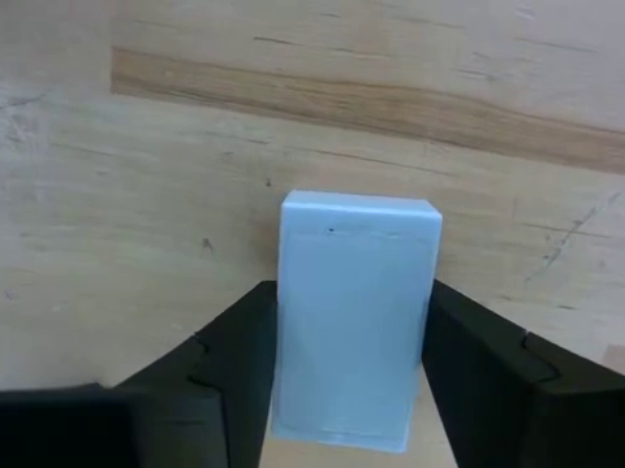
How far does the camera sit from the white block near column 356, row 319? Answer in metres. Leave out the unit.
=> 0.097
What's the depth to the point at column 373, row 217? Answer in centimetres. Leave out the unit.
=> 9.1
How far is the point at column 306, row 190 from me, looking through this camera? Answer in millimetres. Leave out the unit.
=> 105
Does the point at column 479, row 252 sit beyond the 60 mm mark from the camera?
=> yes
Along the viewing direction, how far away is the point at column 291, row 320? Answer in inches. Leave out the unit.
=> 3.8
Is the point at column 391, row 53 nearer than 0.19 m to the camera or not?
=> yes
